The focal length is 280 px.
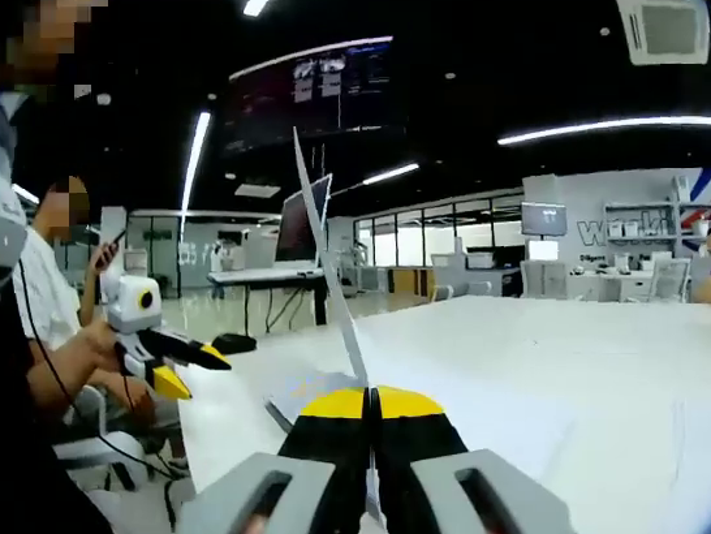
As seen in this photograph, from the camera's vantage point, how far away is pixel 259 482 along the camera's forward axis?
0.046 meters

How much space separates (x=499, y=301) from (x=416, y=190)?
185.37 inches

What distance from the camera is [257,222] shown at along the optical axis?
576.4 centimetres

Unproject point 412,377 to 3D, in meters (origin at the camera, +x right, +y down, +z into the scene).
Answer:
(0.082, 0.162, 0.375)

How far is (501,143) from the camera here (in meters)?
3.226

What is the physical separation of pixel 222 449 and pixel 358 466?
0.222 m

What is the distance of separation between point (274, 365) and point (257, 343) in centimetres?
11.7

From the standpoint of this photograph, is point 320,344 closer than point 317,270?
Yes

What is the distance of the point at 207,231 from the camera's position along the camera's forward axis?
18.489 ft

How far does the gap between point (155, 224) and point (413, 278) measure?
6.165 m

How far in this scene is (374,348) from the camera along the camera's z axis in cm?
53.1

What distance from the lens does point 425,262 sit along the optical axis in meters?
5.450

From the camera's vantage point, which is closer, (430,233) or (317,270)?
(317,270)

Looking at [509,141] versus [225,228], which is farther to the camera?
[225,228]

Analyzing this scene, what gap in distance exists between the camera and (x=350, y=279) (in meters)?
6.081

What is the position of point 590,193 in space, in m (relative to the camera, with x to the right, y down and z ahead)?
(4.267, -1.369, 3.505)

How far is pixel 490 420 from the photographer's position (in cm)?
23.1
